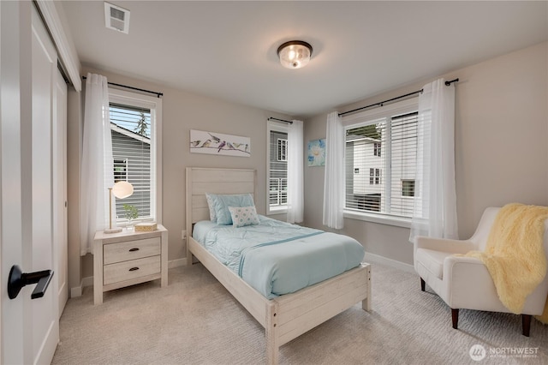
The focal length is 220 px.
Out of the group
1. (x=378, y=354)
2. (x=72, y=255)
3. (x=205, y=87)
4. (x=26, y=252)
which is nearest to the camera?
(x=26, y=252)

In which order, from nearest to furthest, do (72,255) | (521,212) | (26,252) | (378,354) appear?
(26,252) < (378,354) < (521,212) < (72,255)

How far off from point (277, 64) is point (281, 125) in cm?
180

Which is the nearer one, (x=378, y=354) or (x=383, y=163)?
(x=378, y=354)

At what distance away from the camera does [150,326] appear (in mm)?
1887

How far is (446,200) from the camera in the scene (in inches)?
102

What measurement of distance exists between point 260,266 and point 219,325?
2.40 feet

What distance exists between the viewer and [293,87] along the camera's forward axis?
3.08 m

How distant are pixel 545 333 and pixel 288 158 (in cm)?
358

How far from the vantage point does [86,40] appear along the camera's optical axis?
2066 millimetres

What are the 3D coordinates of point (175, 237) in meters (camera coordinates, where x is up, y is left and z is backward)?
(-0.78, 1.40, -3.18)

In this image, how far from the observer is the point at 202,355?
1.60 meters

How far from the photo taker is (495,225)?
2.12m

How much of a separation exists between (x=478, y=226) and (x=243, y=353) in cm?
266

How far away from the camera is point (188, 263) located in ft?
10.5

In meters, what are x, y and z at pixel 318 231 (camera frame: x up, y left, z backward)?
(-0.55, -0.50, -2.51)

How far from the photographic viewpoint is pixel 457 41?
6.79 feet

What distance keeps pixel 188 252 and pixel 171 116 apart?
1.92 m

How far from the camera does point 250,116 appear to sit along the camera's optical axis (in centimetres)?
388

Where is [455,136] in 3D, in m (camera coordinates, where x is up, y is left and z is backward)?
(0.54, -2.12, -2.63)

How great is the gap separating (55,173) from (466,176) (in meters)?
3.87

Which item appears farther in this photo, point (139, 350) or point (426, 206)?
point (426, 206)

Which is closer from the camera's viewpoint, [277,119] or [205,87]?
[205,87]
